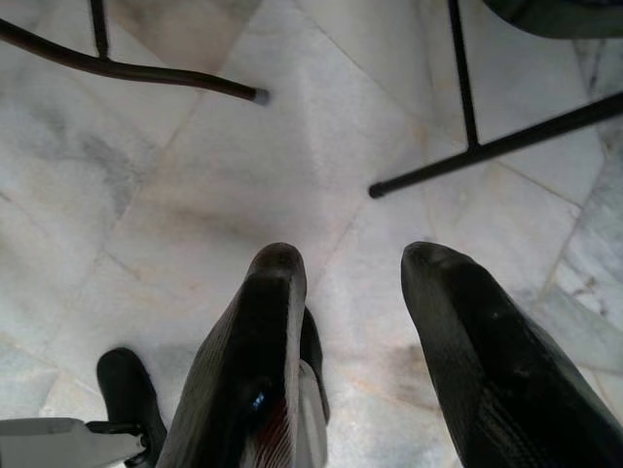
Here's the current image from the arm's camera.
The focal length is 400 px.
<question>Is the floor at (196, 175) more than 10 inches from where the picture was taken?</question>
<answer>Yes</answer>
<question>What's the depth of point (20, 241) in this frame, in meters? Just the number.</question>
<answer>0.636</answer>
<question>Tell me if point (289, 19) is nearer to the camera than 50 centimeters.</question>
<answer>No</answer>
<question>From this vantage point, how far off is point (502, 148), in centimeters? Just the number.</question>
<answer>44.5</answer>
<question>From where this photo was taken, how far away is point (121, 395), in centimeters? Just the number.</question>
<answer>57.0</answer>
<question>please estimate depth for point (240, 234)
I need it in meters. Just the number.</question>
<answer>0.636</answer>
